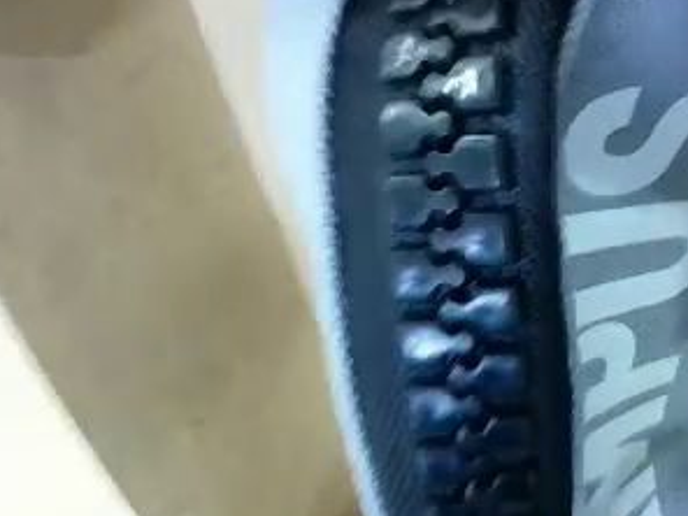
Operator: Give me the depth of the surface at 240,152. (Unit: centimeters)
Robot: 20.9 centimeters
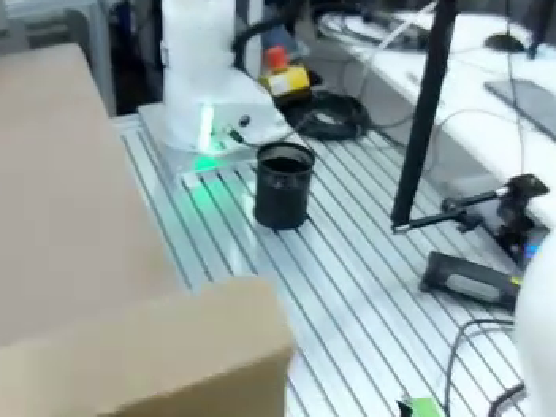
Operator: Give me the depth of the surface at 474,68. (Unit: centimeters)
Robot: 113.5 centimeters
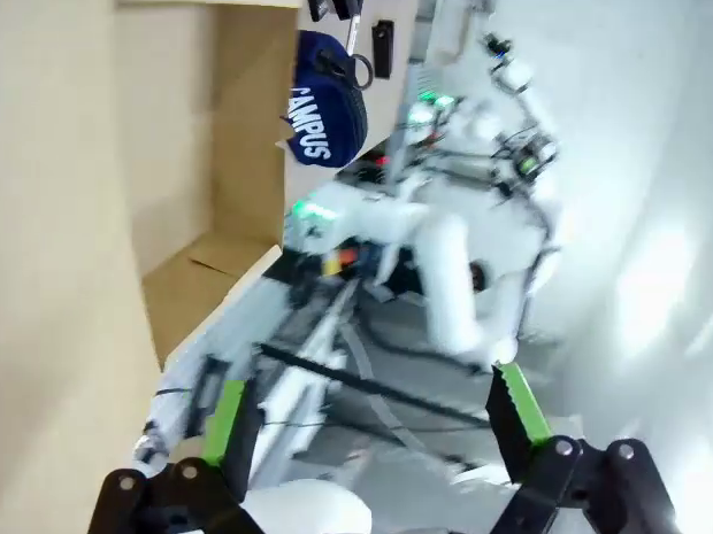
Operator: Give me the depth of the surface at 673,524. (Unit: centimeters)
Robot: 6.1 centimeters
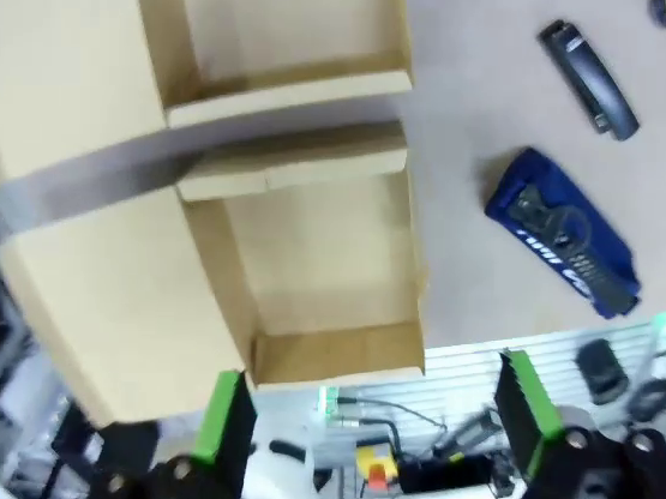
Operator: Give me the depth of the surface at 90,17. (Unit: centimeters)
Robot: 26.0 centimeters
